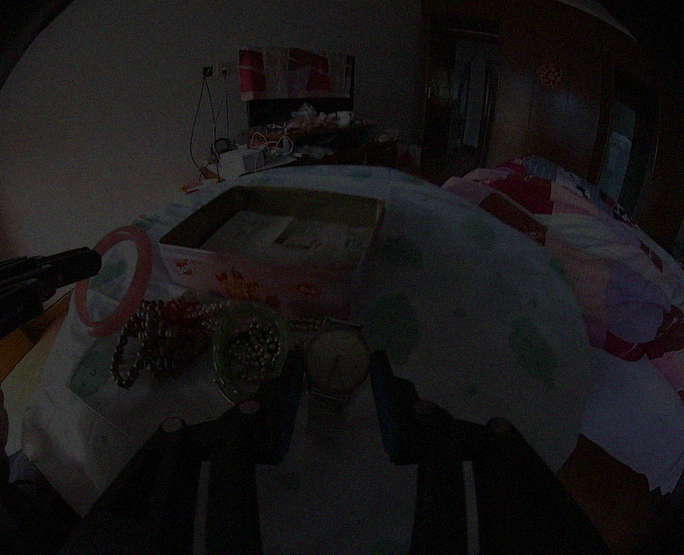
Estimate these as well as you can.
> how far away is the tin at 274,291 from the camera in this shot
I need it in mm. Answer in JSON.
{"result_mm": 192}
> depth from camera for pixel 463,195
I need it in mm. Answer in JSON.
{"result_mm": 535}
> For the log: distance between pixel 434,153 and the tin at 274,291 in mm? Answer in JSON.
{"result_mm": 3680}
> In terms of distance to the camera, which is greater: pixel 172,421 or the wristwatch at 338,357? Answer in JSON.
{"result": "wristwatch at 338,357"}
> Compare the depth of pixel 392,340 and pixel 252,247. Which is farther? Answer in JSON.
{"result": "pixel 252,247"}
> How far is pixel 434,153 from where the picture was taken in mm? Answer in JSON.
{"result_mm": 3028}
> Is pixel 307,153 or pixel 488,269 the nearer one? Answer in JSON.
{"result": "pixel 488,269"}
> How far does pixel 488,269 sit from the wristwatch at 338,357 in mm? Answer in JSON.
{"result_mm": 211}
